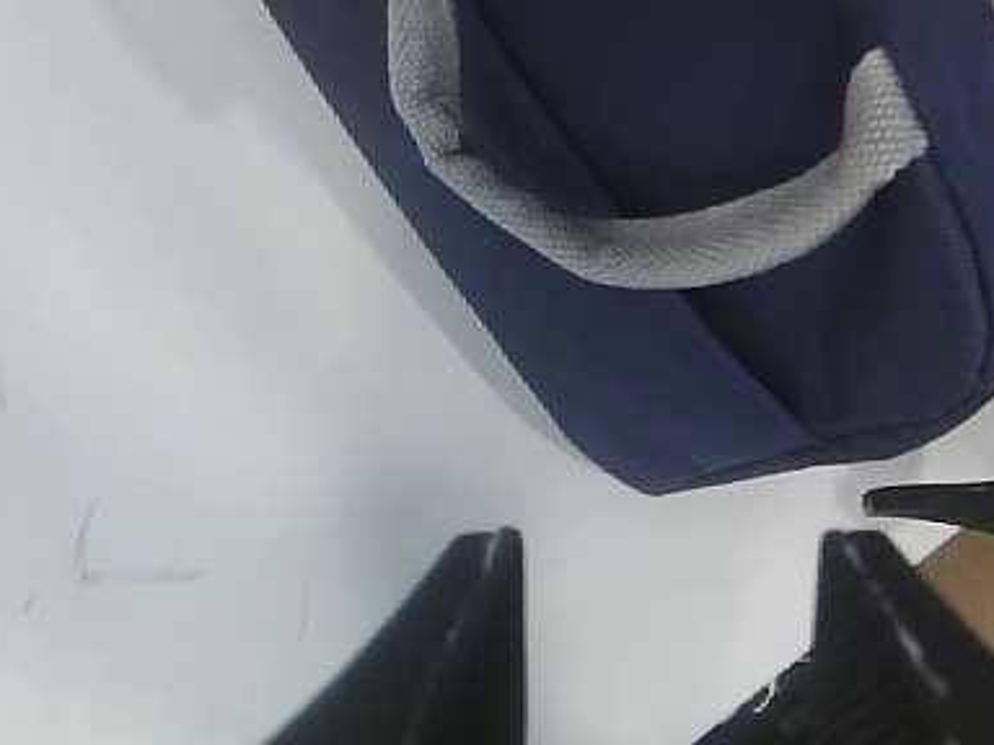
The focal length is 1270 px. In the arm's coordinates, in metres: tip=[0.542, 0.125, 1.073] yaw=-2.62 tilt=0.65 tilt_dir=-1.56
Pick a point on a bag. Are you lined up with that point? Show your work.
Bag: at (749, 60)
Going straight down, the gripper lands at: (334, 556)
Offset right in the picture ≈ 0.058 m
Offset up in the picture ≈ 0.101 m
Picture right, in the arm's axes = (cos(yaw), sin(yaw)) = (cos(-2.62), sin(-2.62)) = (-0.867, -0.498)
Picture up, in the arm's axes = (-sin(yaw), cos(yaw)) = (0.498, -0.867)
Move = offset right · picture right + offset up · picture up = 0.058 · (-0.867, -0.498) + 0.101 · (0.498, -0.867) = (0.000, -0.116) m
Target = tip + move = (0.542, 0.125) + (0.000, -0.116) = (0.542, 0.009) m
Length of the move = √(0.000² + (-0.116)²) = 0.116 m
Lined up (within 0.02 m)? 0.116 ≥ 0.02, so no
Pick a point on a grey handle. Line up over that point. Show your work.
Grey handle: at (739, 239)
Going straight down, the gripper lands at: (334, 556)
Offset right in the picture ≈ 0.060 m
Offset up in the picture ≈ 0.067 m
Picture right, in the arm's axes = (cos(yaw), sin(yaw)) = (cos(-2.62), sin(-2.62)) = (-0.867, -0.498)
Picture up, in the arm's axes = (-sin(yaw), cos(yaw)) = (0.498, -0.867)
Move = offset right · picture right + offset up · picture up = 0.060 · (-0.867, -0.498) + 0.067 · (0.498, -0.867) = (-0.019, -0.088) m
Target = tip + move = (0.542, 0.125) + (-0.019, -0.088) = (0.523, 0.037) m
Length of the move = √((-0.019)² + (-0.088)²) = 0.090 m
Lined up to begin with (within 0.02 m)? 0.090 ≥ 0.02, so no
